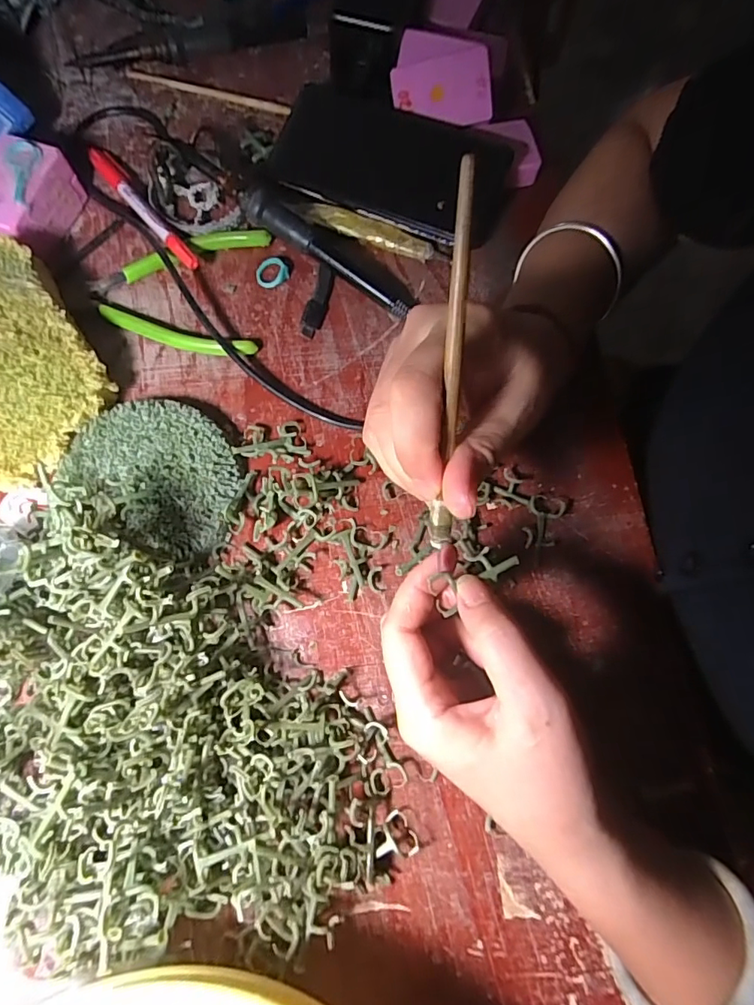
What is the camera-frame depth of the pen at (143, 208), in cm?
35.5
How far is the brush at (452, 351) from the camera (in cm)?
18.9
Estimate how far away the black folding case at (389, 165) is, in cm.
37.1
